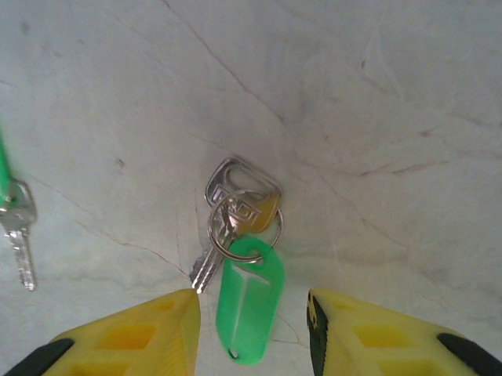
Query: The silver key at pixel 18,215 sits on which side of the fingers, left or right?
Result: Left
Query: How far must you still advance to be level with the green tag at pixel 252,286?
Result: 0.7 centimeters
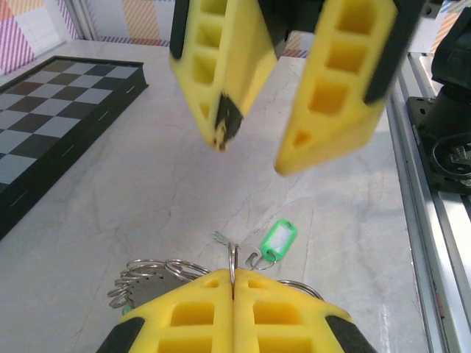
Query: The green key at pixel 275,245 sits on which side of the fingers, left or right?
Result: Right
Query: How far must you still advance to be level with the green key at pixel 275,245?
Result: 14.7 centimeters
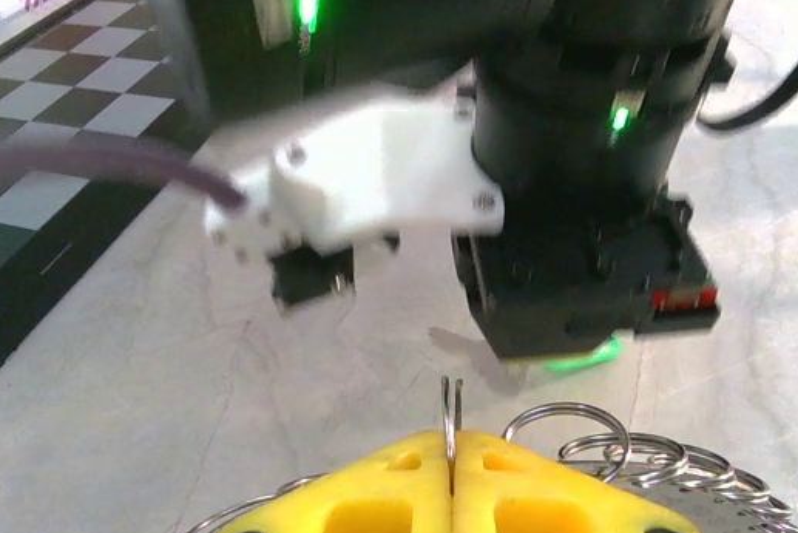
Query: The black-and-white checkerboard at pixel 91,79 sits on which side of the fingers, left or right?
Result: Left
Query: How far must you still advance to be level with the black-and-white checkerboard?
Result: 34.0 centimeters
